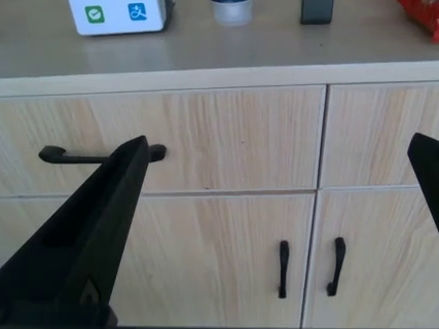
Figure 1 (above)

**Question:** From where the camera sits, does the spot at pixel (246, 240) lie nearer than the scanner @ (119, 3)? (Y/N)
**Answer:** N

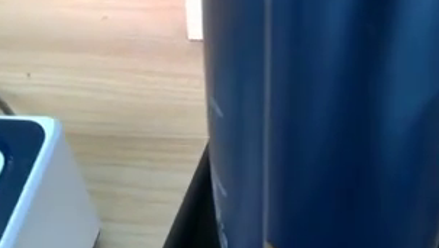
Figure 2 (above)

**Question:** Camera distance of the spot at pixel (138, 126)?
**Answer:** 27.6 cm

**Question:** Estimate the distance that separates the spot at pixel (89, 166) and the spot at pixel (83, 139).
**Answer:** 2.1 cm

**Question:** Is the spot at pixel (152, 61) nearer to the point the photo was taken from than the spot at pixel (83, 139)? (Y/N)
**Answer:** N

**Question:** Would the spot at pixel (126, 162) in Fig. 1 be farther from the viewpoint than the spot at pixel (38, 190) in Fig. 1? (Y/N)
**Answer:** N

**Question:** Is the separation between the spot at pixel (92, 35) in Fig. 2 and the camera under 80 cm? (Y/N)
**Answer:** Y

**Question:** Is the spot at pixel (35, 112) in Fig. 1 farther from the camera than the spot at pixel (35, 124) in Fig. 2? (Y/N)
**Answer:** Y

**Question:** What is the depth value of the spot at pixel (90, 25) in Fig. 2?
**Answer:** 38.1 cm

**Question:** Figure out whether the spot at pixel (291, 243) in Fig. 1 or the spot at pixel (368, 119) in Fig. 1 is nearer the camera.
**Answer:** the spot at pixel (368, 119) in Fig. 1

